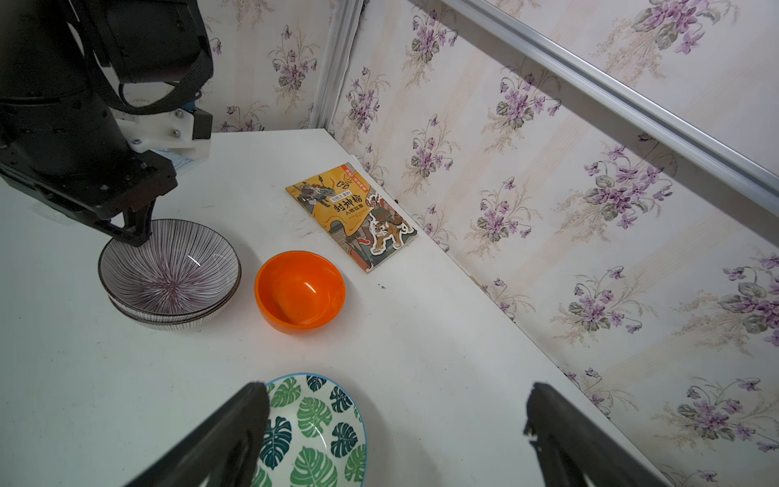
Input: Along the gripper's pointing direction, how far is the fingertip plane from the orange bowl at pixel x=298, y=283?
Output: 265 mm
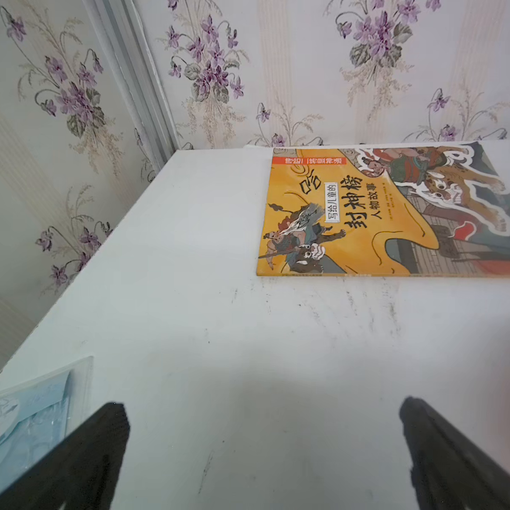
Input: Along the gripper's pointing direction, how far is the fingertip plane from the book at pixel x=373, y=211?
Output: 201 mm
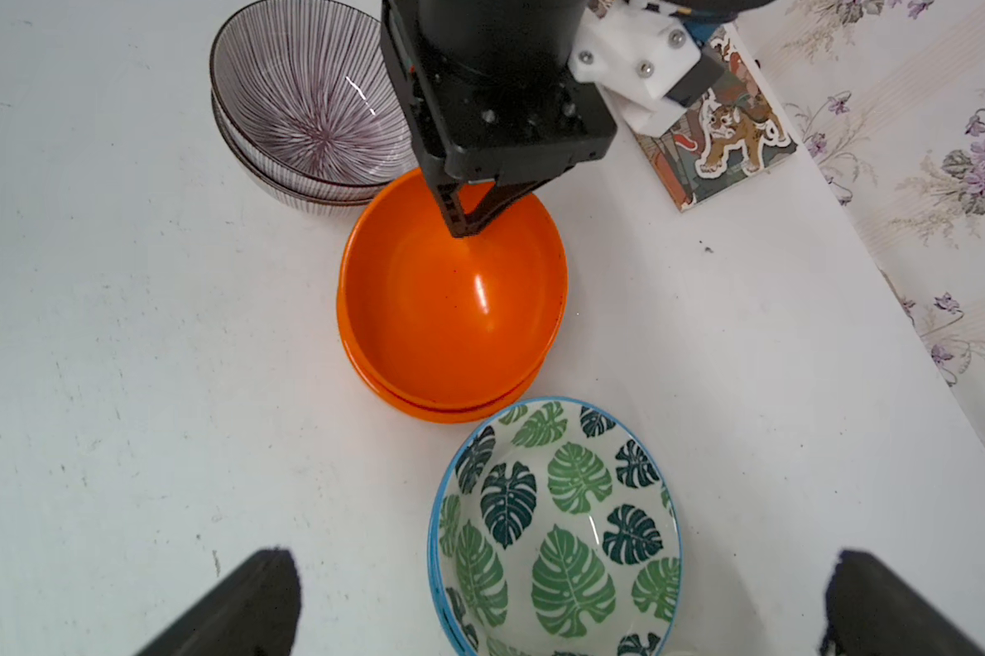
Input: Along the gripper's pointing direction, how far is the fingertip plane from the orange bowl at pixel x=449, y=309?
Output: 203 mm
